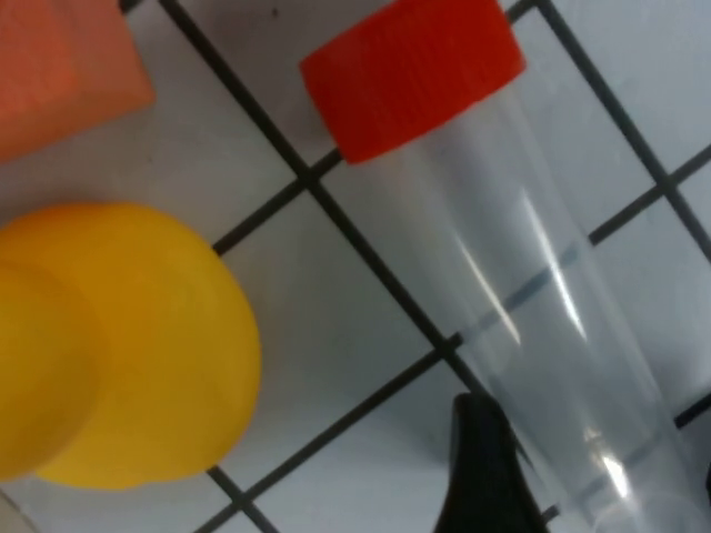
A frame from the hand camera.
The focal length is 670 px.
The actual distance between pixel (267, 19) and pixel (539, 440) is close to 8.5 centimeters.
The actual distance between pixel (414, 423) and pixel (267, 185) is close to 5.0 centimeters.
Pixel (579, 430) is at a depth of 11.8 centimeters.
From the viewpoint of this photo, pixel (267, 19) is 10.8 centimeters away.
Looking through the camera, pixel (21, 107) is about 7.9 centimeters away.
The photo places pixel (539, 440) at a depth of 12.1 centimeters.
Judging by eye, pixel (360, 383) is 12.1 centimeters from the camera.
Pixel (360, 383) and pixel (579, 430) are 3.9 centimeters apart.
